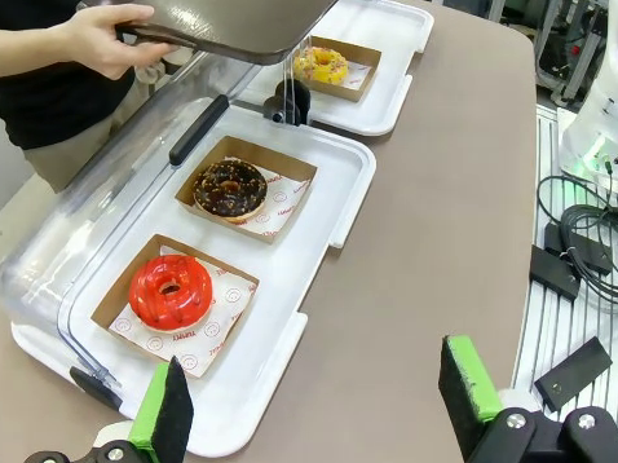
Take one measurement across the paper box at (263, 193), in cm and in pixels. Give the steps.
Real size ~ 14.4 cm
Edge pixels: (197, 168), (300, 208)
Apparent size = sqrt((300 - 197)**2 + (208 - 168)**2) = 110 px
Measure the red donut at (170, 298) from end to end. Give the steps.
Real size ~ 8.9 cm
Edge pixels: (129, 293), (211, 293)
Apparent size = 211 - 129 = 82 px
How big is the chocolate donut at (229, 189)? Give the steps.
Real size ~ 8.9 cm
Edge pixels: (199, 175), (261, 202)
Apparent size = sqrt((261 - 199)**2 + (202 - 175)**2) = 68 px
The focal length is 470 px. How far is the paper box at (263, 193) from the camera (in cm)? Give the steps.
Depth = focal length * real size / apparent size = 470 * 14.4 / 110 = 61.5 cm
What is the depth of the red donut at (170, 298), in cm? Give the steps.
Depth = focal length * real size / apparent size = 470 * 8.9 / 82 = 51.0 cm
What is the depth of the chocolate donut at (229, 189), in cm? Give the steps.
Depth = focal length * real size / apparent size = 470 * 8.9 / 68 = 61.5 cm
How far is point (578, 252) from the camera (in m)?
0.719
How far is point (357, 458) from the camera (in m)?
0.417
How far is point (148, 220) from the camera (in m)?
0.581
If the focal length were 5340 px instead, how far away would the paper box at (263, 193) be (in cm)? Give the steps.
Depth = focal length * real size / apparent size = 5340 * 14.4 / 110 = 699.1 cm
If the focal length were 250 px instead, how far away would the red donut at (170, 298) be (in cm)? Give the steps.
Depth = focal length * real size / apparent size = 250 * 8.9 / 82 = 27.1 cm
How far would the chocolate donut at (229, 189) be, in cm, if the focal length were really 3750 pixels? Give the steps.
Depth = focal length * real size / apparent size = 3750 * 8.9 / 68 = 490.8 cm
